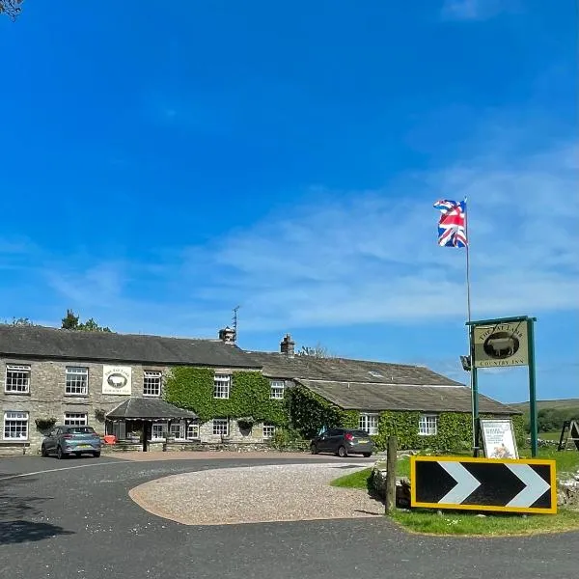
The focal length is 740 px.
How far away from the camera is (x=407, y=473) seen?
53.3 feet

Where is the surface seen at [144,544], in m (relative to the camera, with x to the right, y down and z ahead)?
(-1.96, 3.44, 9.93)

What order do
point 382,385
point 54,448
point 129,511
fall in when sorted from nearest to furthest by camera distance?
point 129,511, point 54,448, point 382,385

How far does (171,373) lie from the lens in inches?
1800

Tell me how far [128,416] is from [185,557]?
33392mm

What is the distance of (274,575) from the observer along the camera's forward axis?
26.7ft

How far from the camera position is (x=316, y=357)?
56750 mm

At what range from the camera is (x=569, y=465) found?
661 inches

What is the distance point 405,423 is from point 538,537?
36.9 m

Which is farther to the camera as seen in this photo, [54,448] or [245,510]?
[54,448]

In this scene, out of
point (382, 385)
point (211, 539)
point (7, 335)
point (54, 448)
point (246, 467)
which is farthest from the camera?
point (382, 385)

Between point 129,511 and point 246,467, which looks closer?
point 129,511

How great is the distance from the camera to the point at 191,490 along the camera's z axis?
17.3 m

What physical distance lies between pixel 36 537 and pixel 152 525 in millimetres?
1976

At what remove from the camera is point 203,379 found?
4653cm

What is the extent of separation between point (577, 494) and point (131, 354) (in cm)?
3528

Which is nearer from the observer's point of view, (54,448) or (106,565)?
(106,565)

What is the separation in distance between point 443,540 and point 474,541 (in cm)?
42

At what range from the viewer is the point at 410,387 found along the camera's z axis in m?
54.8

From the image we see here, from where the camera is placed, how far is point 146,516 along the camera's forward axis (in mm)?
12828

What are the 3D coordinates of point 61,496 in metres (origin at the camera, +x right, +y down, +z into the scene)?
(-5.03, 4.57, 16.25)

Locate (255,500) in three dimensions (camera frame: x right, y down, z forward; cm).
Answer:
(-72, 441, 1542)

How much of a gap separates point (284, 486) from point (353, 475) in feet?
6.52
